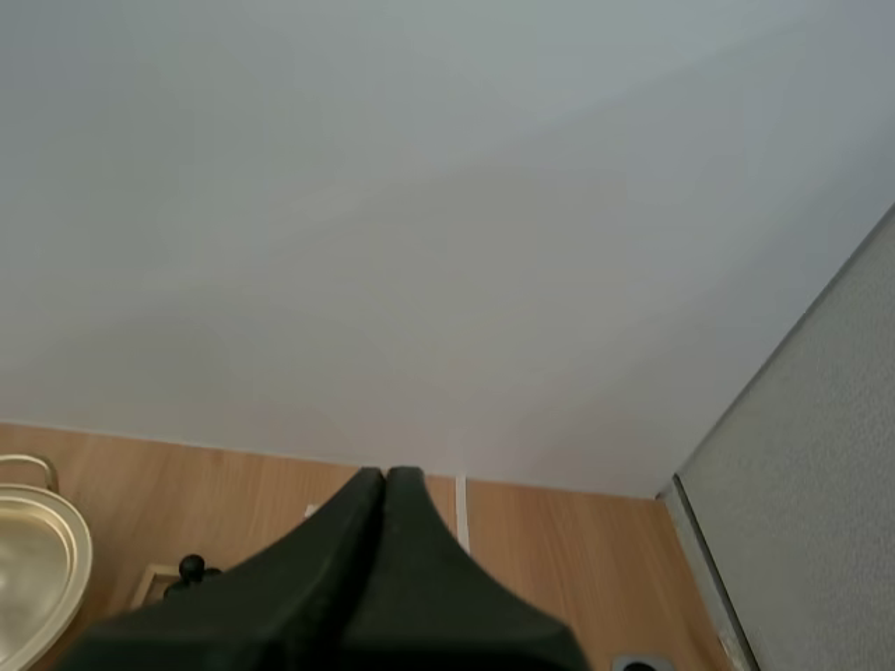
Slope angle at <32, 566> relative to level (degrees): 11
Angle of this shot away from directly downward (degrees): 52
